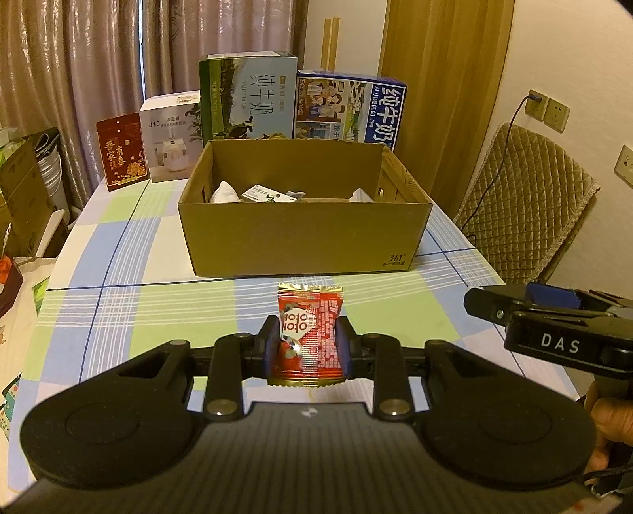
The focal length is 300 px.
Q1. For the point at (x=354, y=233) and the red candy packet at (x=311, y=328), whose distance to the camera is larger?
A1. the point at (x=354, y=233)

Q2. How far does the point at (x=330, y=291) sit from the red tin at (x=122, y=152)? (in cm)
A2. roughly 61.1 cm

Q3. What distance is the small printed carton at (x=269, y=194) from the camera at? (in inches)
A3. roughly 20.0 in

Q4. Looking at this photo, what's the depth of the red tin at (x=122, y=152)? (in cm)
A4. roughly 53.6 cm

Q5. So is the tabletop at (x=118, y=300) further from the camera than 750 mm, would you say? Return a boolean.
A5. false

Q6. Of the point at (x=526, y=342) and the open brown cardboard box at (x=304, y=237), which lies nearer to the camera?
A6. the point at (x=526, y=342)

